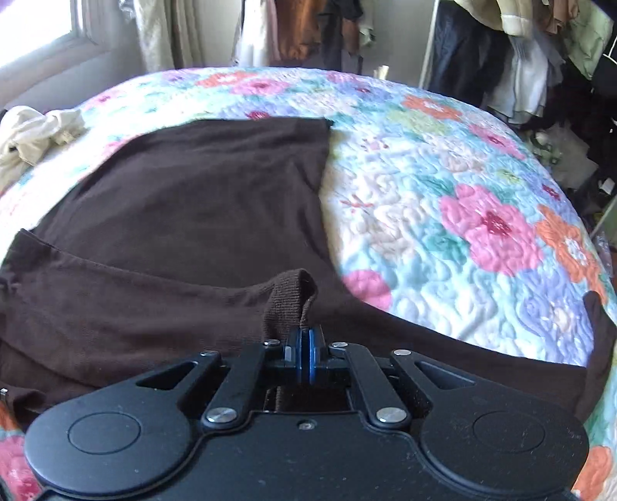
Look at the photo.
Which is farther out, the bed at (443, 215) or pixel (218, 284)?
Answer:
The bed at (443, 215).
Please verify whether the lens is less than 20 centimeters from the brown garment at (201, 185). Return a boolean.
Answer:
False
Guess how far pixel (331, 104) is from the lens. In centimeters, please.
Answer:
53.8 centimeters.
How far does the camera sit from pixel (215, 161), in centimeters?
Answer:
34.5 centimeters.
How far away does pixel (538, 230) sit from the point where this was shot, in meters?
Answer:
0.316 meters.
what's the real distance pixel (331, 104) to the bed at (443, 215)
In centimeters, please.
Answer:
37.5 centimeters.
